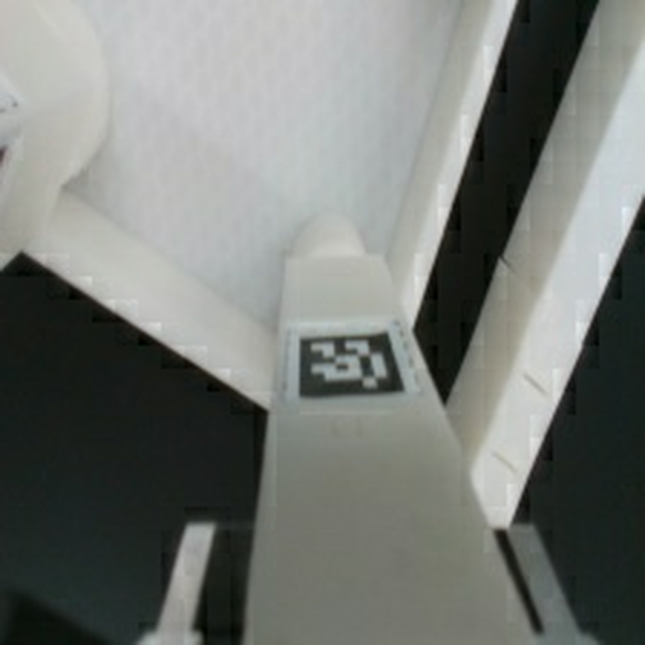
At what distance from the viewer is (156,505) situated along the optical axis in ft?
0.65

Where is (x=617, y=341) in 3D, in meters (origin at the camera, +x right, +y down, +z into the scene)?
(0.130, 0.006, 0.204)

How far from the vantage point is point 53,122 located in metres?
0.11

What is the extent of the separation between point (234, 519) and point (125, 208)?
0.09 m

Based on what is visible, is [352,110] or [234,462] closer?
[352,110]

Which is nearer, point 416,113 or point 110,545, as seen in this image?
point 416,113

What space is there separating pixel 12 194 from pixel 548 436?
0.685ft

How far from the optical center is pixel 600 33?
0.17 metres

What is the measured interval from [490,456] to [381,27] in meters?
0.10

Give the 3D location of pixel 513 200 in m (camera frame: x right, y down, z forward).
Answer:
(0.076, -0.027, 0.186)

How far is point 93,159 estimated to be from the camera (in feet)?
0.54

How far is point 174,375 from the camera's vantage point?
18.6 centimetres

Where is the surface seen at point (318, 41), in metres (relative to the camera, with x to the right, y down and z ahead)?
(-0.003, -0.056, 0.165)

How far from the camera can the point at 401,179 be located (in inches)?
7.00

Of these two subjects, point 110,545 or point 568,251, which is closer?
point 568,251

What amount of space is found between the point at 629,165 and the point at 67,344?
20.9 cm

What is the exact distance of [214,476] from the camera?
0.646 feet

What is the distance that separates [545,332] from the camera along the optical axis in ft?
0.55

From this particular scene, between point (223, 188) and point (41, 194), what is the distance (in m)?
0.06

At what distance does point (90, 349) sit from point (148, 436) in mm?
30

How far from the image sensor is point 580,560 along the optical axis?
0.23m

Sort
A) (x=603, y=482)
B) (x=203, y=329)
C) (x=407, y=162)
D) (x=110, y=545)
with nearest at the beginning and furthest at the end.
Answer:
(x=203, y=329) < (x=407, y=162) < (x=110, y=545) < (x=603, y=482)

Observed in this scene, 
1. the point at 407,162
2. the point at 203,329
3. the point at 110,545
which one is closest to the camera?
the point at 203,329
